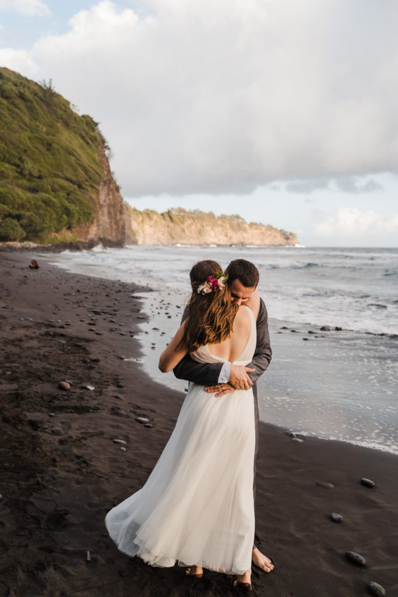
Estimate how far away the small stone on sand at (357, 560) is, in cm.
274.8
